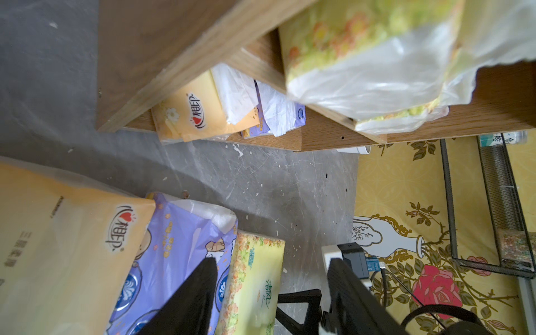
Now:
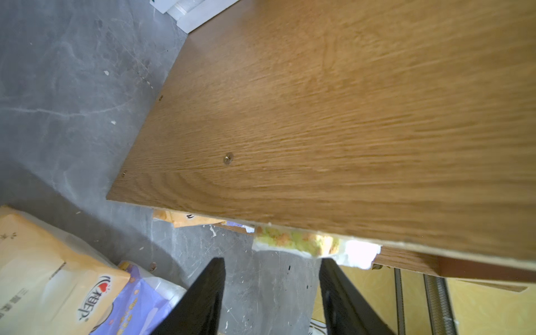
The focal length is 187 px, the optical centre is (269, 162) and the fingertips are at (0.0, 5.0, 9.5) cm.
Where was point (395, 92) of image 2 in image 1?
out of view
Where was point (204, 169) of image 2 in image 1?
out of view
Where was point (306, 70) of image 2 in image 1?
out of view
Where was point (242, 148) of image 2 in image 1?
out of view
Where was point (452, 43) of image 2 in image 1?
out of view
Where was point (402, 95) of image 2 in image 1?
out of view
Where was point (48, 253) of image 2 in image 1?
[35, 191]
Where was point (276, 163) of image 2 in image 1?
out of view
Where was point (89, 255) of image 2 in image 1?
[93, 187]
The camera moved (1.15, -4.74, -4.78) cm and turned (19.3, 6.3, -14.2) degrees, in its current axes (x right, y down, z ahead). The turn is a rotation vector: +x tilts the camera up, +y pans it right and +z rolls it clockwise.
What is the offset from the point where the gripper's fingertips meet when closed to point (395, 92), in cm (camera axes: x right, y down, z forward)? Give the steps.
Match in image 1: out of view, so can't triangulate
Depth by eye: about 8.2 cm
Right of the camera: about 5.5 cm
Down from the camera: about -2.9 cm
From the fingertips = (right, down, depth) - fingertips = (5.5, -2.9, 8.2) - (0.0, 5.0, 9.5) = (5.5, -7.9, -1.3) cm
Between the fingers? no
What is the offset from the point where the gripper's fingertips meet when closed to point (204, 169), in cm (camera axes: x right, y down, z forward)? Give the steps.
Match in image 1: out of view, so can't triangulate
Depth by eye: about 13.0 cm
Right of the camera = (x - centre x) * depth / focal length = (204 - 269) * 13.0 / 187 = -4.5 cm
Down from the camera = (y - centre y) * depth / focal length = (169 - 162) * 13.0 / 187 = 0.5 cm
From the fingertips = (right, down, depth) - fingertips = (-4.5, 0.5, 13.0) - (0.0, 5.0, 9.5) = (-4.5, -4.5, 3.5) cm
Between the fingers? no
